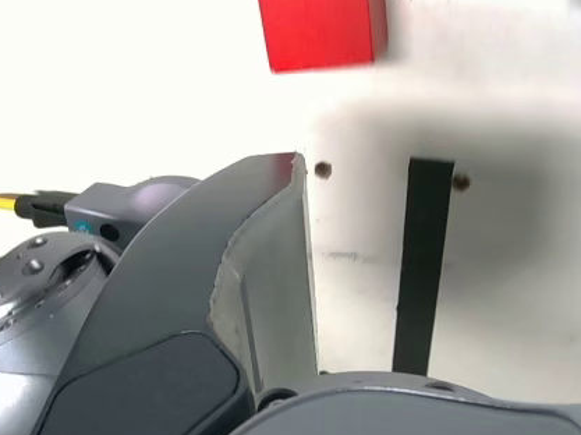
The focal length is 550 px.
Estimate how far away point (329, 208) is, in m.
0.273
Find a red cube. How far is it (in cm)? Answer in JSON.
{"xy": [322, 2], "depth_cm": 19.0}
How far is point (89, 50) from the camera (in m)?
0.267
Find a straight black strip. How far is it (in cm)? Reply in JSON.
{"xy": [431, 176], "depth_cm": 25.2}
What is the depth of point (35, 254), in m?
0.205
